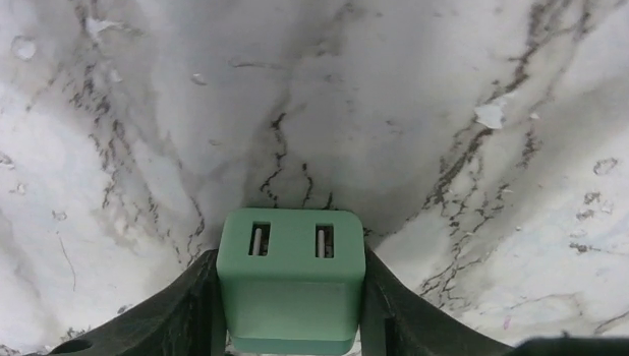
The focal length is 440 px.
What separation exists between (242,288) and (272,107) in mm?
50

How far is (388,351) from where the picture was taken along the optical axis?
0.083 meters

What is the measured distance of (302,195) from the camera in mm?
130

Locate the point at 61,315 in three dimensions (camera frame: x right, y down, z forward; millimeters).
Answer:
(-111, 60, 188)

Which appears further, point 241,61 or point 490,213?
point 490,213

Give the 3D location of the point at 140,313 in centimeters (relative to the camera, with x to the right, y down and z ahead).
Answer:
(-3.6, 2.8, 9.0)

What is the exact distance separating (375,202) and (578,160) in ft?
0.179

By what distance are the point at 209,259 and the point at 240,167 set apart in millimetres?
30

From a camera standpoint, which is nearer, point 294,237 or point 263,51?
point 263,51

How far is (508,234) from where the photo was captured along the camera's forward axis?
0.137 metres

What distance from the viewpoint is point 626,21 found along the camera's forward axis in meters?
0.091

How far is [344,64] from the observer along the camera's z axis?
100 millimetres

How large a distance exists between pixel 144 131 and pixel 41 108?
26mm

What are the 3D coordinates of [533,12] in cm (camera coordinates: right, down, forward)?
(4.4, -3.3, 9.1)

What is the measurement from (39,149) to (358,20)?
9.3 cm

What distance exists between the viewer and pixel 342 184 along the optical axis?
0.125m

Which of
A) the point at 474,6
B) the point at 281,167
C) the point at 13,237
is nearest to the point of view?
the point at 474,6

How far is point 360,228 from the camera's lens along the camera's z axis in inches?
5.03

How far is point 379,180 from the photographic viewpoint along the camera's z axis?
0.407ft

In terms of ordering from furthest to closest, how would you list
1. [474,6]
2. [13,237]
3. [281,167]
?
[13,237] > [281,167] > [474,6]

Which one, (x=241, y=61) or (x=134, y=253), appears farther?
(x=134, y=253)

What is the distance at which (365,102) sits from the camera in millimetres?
107

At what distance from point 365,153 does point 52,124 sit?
0.271 ft
